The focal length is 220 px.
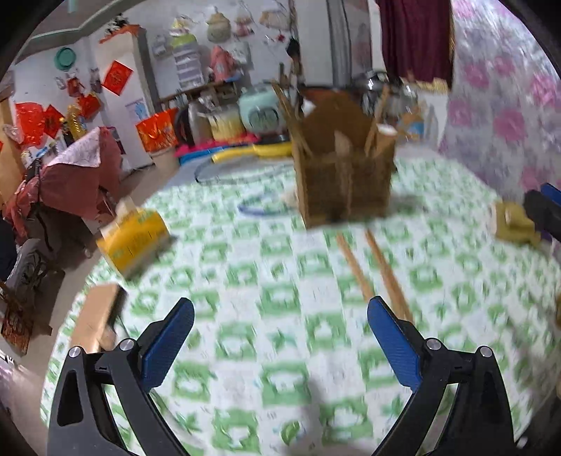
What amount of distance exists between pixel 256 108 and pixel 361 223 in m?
0.669

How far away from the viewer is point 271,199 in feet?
1.366

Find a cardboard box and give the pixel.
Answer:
(96, 316)

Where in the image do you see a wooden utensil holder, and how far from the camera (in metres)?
(345, 182), 0.291 metres

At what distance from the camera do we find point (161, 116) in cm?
143.7

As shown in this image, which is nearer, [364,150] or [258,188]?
[364,150]

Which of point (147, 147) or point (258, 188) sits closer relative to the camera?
point (258, 188)

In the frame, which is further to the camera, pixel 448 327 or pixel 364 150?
pixel 364 150

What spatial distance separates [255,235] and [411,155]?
0.555 m

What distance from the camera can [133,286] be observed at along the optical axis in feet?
0.887

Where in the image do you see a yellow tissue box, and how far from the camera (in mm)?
(133, 239), 282 mm

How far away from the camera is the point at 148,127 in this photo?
4.819 feet

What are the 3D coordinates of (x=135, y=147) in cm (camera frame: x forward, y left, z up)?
(191.1, 169.5, 105.6)

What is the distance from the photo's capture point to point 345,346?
187 mm

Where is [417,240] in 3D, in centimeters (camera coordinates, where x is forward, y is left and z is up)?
(28.1, -20.7, -0.1)

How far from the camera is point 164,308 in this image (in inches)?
9.43

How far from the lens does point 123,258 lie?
0.879ft

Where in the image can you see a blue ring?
(263, 207)

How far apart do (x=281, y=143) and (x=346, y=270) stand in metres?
0.496

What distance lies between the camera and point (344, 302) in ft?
0.744

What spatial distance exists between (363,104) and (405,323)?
3.116 feet

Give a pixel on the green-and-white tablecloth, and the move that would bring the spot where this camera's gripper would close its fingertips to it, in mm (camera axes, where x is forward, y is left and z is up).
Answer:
(245, 316), offset (96, 39, -51)
